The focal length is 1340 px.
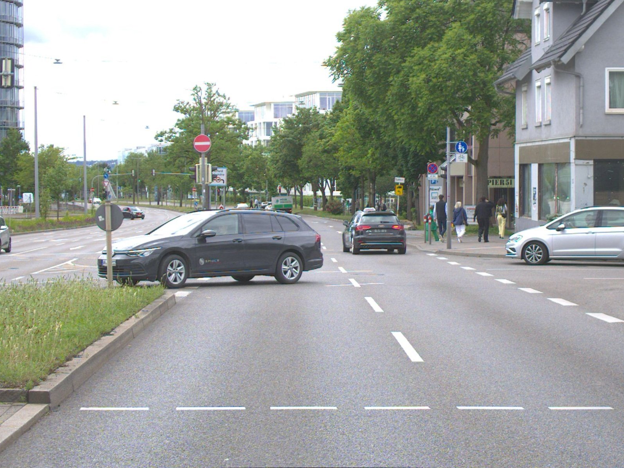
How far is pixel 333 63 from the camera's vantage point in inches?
2492

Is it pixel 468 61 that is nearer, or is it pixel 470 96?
pixel 468 61

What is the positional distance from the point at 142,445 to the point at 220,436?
1.92 feet

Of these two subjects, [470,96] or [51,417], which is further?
[470,96]

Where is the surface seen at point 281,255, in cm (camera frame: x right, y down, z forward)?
(-59, 42, 2575)

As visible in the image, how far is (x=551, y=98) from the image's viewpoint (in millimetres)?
50120

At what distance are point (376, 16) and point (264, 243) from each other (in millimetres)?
37222

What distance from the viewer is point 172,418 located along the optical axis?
969 cm

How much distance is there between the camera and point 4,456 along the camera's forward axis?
7.95 m

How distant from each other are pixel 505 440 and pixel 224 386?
3.16 meters

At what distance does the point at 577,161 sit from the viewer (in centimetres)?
4524

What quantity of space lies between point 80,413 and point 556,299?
13640 millimetres

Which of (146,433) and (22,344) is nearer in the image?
(146,433)

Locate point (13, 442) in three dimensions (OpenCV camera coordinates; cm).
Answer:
(-187, 129, 838)

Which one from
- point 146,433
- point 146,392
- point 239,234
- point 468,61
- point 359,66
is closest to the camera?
point 146,433

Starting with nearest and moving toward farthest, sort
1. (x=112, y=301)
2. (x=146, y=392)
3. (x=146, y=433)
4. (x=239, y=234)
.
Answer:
1. (x=146, y=433)
2. (x=146, y=392)
3. (x=112, y=301)
4. (x=239, y=234)

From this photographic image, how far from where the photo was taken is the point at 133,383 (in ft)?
37.7

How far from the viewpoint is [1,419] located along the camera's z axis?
30.6 ft

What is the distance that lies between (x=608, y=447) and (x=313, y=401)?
2.67 meters

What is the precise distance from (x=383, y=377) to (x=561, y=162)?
37.1 meters

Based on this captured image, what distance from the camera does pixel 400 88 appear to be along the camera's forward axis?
61.8 metres

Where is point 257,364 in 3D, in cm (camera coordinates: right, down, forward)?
(-52, 125, 1285)

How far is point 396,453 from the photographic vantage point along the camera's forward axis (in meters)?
8.48
